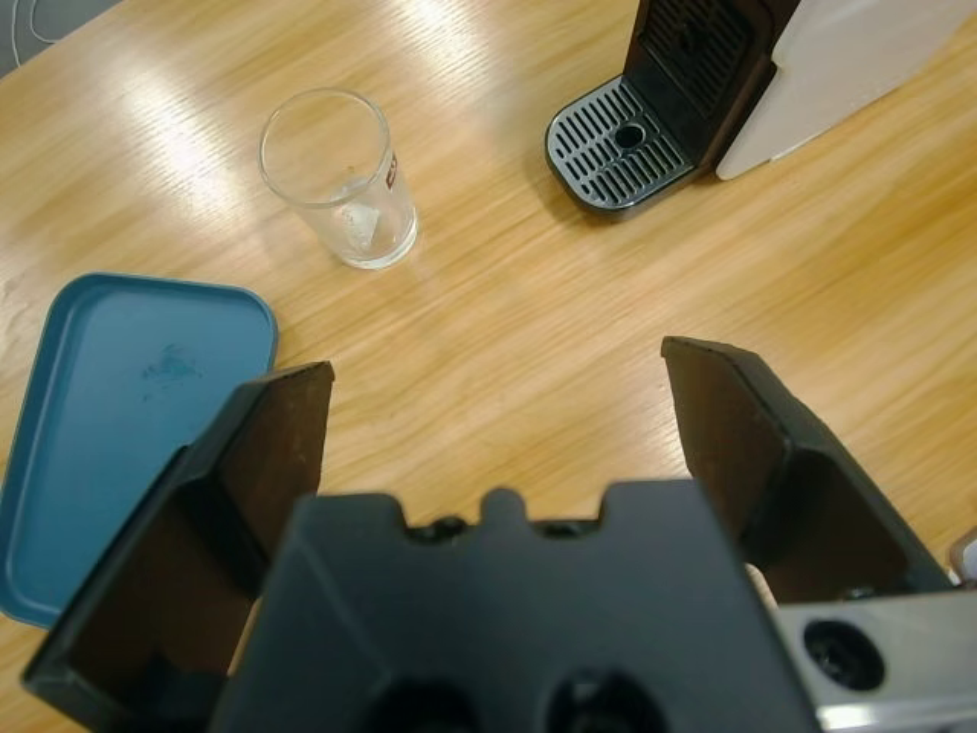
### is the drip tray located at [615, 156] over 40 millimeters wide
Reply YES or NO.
YES

